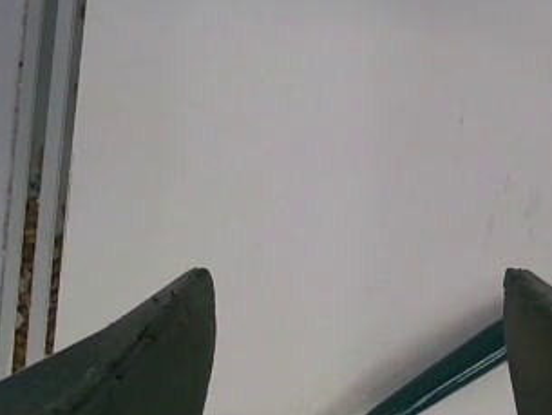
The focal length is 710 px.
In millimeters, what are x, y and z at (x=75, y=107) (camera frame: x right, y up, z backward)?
(-98, 49, -362)

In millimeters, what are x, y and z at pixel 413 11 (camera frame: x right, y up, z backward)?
(59, 84, -296)

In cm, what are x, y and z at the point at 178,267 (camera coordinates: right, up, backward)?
(-4.5, -2.8, -33.8)

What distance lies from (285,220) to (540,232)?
11.2 centimetres

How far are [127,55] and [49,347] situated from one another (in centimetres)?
15.1

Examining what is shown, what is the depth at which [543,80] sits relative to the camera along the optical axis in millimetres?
280

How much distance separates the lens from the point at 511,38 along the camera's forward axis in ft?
0.929

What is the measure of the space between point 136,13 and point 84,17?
2.9cm

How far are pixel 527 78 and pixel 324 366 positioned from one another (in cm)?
15.4

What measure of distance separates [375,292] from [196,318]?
0.183 m

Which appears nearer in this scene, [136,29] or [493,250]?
[493,250]

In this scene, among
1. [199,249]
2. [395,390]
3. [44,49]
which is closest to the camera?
[395,390]

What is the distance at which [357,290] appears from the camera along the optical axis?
31.1 cm

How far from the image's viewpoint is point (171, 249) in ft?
1.111

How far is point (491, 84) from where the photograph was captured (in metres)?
0.287

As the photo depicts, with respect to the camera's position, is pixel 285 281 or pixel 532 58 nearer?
pixel 532 58

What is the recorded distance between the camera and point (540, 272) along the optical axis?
28.5 centimetres

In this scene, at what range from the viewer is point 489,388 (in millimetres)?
294

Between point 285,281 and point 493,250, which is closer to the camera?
point 493,250

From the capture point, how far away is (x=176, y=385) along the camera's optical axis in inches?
4.83

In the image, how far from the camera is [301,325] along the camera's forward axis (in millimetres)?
320

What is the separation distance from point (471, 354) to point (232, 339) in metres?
0.110

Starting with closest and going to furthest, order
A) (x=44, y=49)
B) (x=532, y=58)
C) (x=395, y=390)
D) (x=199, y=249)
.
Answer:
1. (x=532, y=58)
2. (x=395, y=390)
3. (x=199, y=249)
4. (x=44, y=49)
